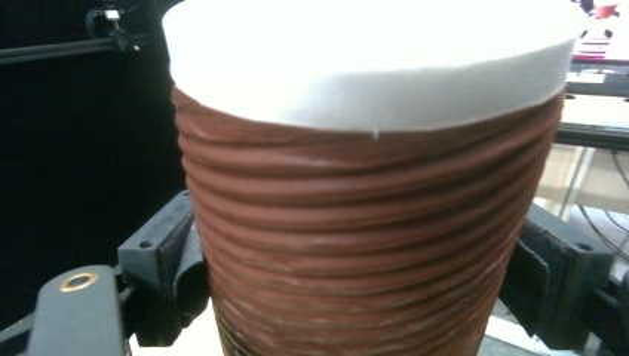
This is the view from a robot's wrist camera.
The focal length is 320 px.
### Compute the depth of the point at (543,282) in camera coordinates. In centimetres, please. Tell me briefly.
From the lens, the point at (543,282) is about 6.9 centimetres away.

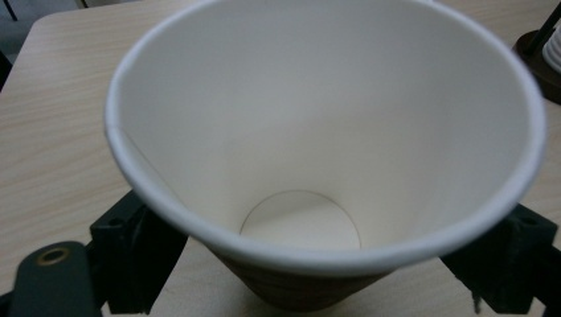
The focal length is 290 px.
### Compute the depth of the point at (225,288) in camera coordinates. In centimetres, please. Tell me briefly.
From the lens, the point at (225,288) is about 13.9 centimetres away.

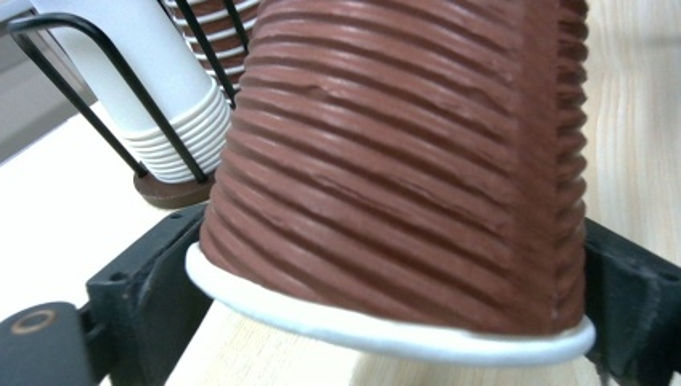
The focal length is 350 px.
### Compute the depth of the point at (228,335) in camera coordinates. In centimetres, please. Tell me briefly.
From the lens, the point at (228,335) is about 17.0 centimetres away.

